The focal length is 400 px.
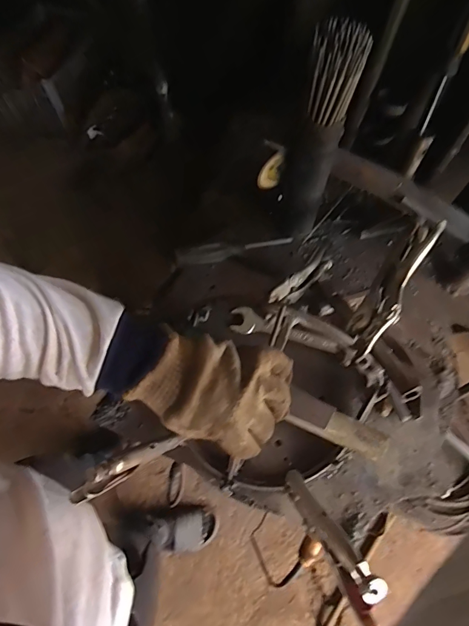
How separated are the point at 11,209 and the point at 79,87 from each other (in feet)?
1.954

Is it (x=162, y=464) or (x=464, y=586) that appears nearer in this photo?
(x=464, y=586)

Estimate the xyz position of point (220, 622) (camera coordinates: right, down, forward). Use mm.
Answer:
(-39, 855, 1104)

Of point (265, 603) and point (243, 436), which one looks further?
point (265, 603)

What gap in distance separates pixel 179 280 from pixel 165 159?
4.219ft

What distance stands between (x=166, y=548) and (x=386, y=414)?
924mm

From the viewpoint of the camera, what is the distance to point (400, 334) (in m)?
0.539

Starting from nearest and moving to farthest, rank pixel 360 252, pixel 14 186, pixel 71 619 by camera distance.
pixel 71 619 < pixel 360 252 < pixel 14 186

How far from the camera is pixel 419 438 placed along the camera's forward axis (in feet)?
1.656

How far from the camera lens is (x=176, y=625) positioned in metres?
1.101

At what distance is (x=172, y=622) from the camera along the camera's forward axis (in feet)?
3.622

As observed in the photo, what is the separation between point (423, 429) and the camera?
1.666 feet

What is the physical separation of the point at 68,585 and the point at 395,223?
605 mm

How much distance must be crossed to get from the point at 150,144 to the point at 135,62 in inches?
17.25

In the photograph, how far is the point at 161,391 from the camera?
1.146 ft

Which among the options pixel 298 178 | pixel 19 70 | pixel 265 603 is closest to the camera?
pixel 298 178

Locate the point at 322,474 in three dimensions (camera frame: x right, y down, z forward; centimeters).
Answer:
(10.5, 19.3, 47.7)

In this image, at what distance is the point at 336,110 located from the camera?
427 millimetres

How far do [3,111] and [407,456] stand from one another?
180.9 centimetres

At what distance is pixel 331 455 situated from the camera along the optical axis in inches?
18.76

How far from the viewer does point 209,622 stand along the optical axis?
1105 millimetres

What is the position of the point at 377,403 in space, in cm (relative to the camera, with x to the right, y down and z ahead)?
(18.2, 11.5, 51.0)

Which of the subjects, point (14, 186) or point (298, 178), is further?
point (14, 186)
